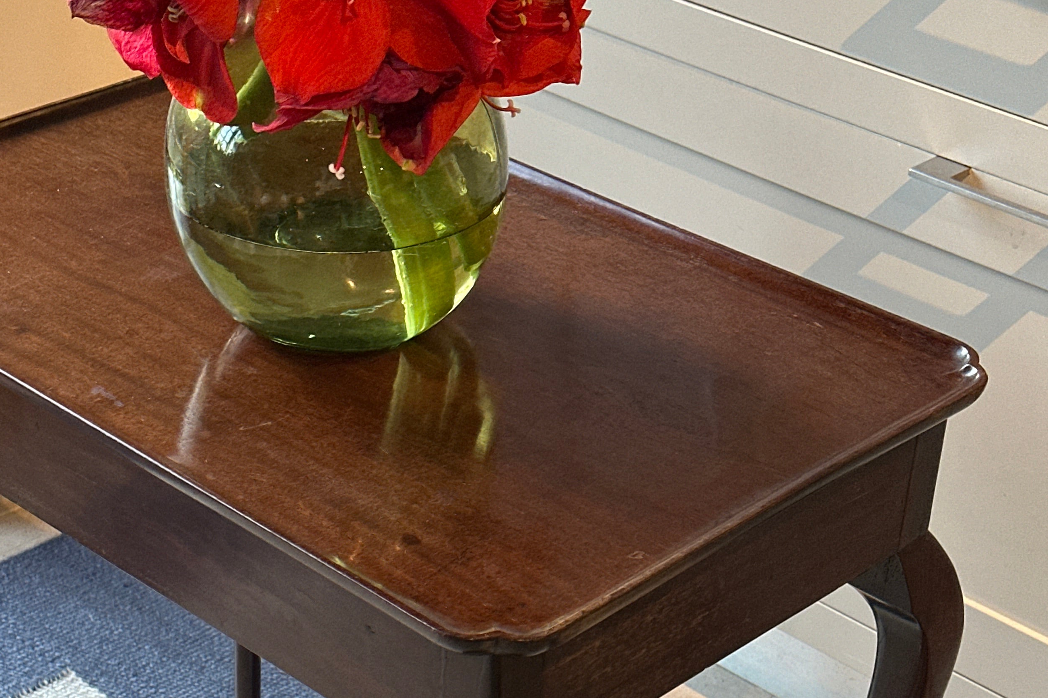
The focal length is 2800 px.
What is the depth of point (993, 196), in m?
2.459
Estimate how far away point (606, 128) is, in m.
2.764
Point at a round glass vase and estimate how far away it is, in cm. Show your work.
Location: (330, 218)
Edge pixels: (170, 188), (489, 252)
Span in the image = sqrt((489 - 170)^2 + (252 - 188)^2) = 325 px
Real span ≈ 21.9 cm
Distance from the camera = focal length * real span / span in the image = 2800 * 21.9 / 325 = 188.7 cm
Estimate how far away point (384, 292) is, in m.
1.905
